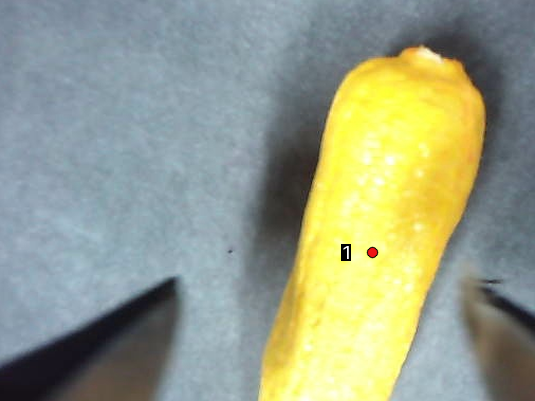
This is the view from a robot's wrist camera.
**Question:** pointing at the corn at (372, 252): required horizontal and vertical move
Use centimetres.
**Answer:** Right by 1.2 centimeters, up by 1.8 centimeters.

